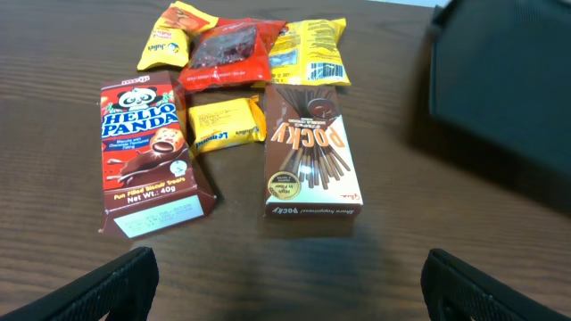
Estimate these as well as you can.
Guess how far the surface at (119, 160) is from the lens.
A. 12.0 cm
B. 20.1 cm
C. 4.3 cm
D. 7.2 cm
B
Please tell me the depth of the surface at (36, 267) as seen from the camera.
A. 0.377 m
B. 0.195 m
B
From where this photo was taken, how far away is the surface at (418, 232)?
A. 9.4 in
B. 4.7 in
A
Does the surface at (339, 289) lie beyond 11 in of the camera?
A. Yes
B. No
B
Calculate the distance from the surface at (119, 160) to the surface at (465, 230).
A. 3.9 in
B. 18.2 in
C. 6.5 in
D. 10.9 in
D
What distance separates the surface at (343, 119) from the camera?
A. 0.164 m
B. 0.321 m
B
